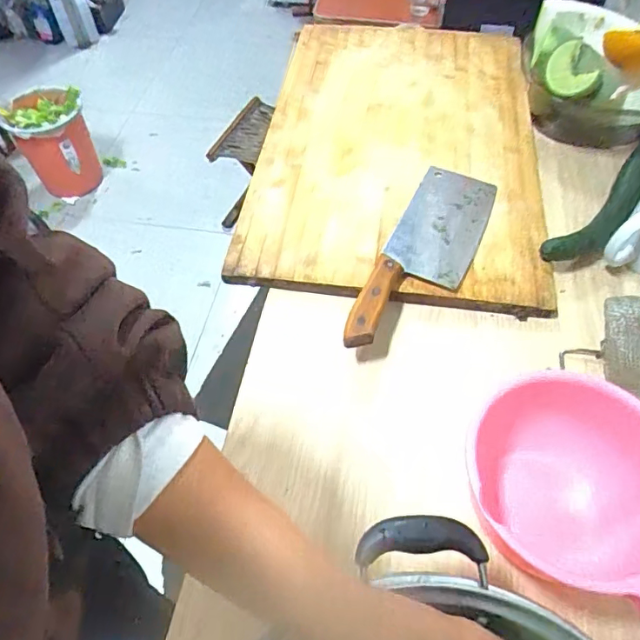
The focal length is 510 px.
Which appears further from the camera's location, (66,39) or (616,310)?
(66,39)

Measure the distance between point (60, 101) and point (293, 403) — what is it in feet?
4.794

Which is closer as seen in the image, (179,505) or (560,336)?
(179,505)

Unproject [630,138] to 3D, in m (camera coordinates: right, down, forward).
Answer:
(0.429, -0.251, 0.709)

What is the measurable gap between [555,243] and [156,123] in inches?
69.10

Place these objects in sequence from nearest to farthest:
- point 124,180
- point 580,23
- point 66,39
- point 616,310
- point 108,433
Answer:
point 108,433
point 616,310
point 580,23
point 124,180
point 66,39

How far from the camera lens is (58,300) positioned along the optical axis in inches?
8.69

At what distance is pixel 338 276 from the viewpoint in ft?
1.835

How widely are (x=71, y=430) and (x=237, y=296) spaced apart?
4.262 ft

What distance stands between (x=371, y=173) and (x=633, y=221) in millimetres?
303

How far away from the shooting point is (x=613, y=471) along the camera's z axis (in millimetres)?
411

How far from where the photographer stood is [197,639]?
15.51 inches

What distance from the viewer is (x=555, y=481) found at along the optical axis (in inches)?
17.30

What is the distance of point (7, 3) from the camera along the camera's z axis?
7.037 feet

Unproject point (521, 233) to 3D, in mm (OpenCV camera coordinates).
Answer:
(232, -100, 591)

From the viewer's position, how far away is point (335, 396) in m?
0.483

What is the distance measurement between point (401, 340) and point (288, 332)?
0.121 metres

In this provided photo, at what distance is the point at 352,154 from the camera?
667mm

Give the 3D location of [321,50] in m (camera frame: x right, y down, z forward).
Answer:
(0.002, -0.439, 0.836)

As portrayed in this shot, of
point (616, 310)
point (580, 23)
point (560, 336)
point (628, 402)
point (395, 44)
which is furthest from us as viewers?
point (395, 44)

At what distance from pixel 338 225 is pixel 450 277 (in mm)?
149

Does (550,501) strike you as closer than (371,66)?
Yes

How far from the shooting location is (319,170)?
0.681m
